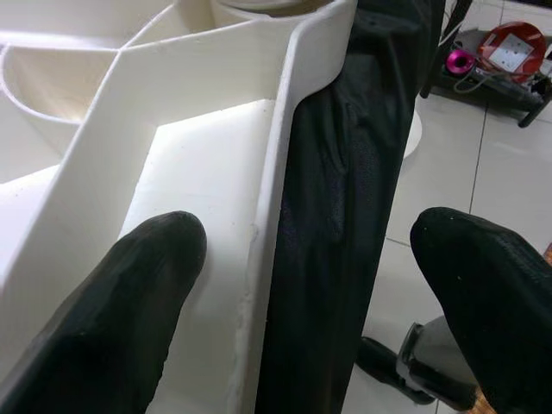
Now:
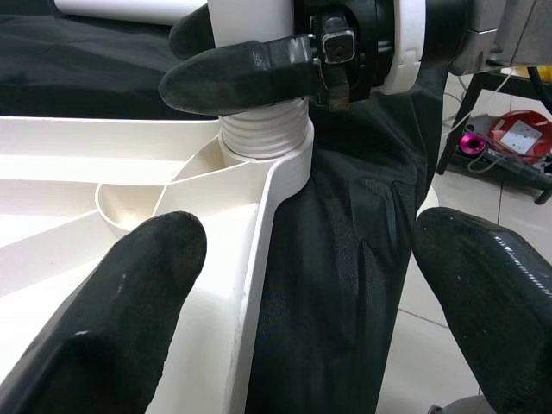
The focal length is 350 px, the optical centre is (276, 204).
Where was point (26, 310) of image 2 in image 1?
out of view
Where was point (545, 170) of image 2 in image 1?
[532, 89]
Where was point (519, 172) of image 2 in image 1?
[506, 92]
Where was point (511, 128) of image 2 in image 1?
[502, 42]
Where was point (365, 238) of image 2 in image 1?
[353, 113]
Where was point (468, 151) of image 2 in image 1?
[455, 70]
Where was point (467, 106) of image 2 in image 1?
[458, 16]
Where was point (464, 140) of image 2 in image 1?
[451, 58]
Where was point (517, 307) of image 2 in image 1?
on the gripper
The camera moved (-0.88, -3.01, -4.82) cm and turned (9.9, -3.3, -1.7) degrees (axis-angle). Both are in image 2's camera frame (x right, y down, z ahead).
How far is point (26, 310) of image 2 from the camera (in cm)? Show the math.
Match in image 1: out of view, so can't triangulate
Depth by eye ≈ 15.7 cm
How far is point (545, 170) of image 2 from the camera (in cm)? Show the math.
Match in image 1: (532, 89)
Lens distortion: small
Corrected for the turn = (532, 89) rotated by (-9.9, 3.3, 1.7) degrees = (556, 157)
Disparity in y = 157 − 170 = -13 px
Pixels from centre = 157 − 204 = -47 px
Depth = (focal length × move down − pixels from centre × move ahead) / disparity = (350 × (-3.01) − (-47) × (-4.82)) / (-13) = (-1053.5 − 226.54) / (-13) = -1280.04 / (-13) = 98.5 cm
